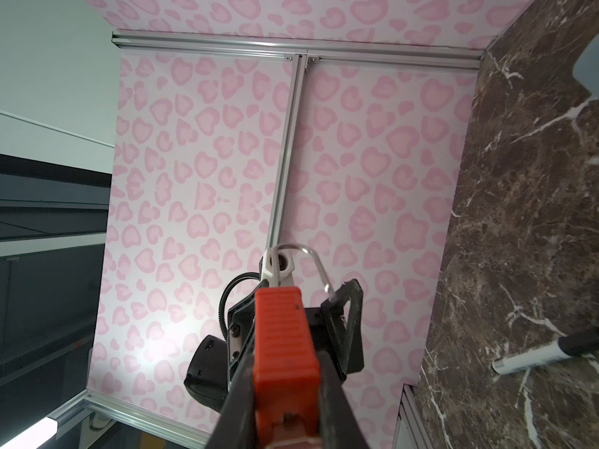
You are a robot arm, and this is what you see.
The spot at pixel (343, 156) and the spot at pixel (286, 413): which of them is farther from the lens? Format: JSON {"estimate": "spot at pixel (343, 156)"}
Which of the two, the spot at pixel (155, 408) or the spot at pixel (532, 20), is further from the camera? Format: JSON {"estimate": "spot at pixel (155, 408)"}
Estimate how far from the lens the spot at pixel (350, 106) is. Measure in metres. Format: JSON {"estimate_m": 0.648}
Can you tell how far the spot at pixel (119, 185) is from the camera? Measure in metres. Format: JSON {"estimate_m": 0.750}
